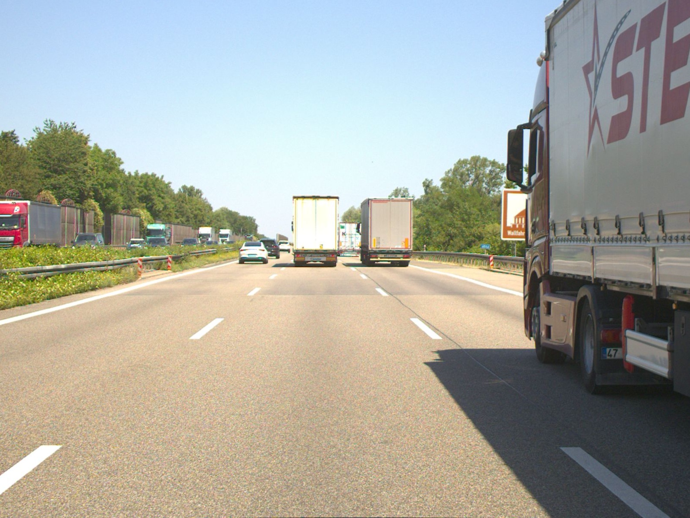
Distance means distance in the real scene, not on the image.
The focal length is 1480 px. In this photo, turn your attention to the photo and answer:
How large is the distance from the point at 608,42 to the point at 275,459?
5.79m

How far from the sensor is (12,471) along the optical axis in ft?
31.7

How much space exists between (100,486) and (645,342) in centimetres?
548

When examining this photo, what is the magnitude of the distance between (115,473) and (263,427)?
2565 mm

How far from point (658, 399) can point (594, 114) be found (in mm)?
3261

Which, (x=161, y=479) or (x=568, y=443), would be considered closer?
(x=161, y=479)

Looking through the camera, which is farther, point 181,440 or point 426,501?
point 181,440

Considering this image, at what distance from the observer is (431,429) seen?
1207cm

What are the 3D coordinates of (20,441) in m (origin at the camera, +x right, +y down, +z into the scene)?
(-2.44, 1.36, 11.13)

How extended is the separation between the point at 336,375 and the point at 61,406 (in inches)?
158

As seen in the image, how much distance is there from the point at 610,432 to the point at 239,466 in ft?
11.1

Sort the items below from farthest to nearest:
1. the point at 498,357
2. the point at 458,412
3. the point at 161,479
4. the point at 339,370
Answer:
1. the point at 498,357
2. the point at 339,370
3. the point at 458,412
4. the point at 161,479

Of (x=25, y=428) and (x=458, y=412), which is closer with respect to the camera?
(x=25, y=428)

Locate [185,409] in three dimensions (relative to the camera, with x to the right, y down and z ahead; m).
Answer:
(-1.42, 1.33, 13.16)

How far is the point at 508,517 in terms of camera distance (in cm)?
809

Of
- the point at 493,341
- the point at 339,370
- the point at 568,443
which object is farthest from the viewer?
the point at 493,341

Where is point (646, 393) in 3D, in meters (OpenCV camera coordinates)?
(2.61, 1.15, 12.79)

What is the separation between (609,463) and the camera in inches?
398

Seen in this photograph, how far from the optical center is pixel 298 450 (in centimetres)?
1067

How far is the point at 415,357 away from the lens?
19292 mm

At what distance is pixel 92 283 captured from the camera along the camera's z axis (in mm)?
42477

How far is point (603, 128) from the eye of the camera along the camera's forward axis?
46.0 ft

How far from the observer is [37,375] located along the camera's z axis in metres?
16.5
